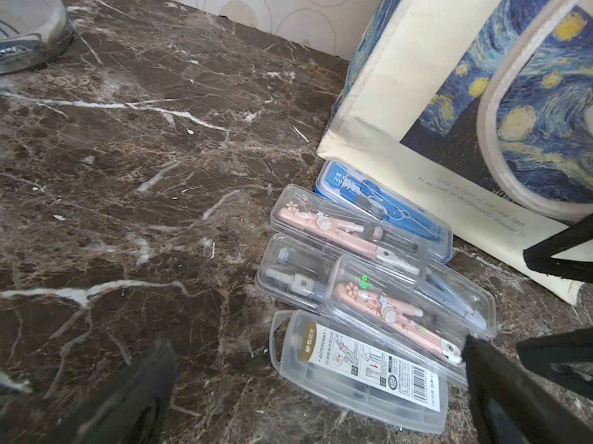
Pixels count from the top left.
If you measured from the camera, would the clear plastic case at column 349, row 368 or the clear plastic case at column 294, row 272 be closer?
the clear plastic case at column 349, row 368
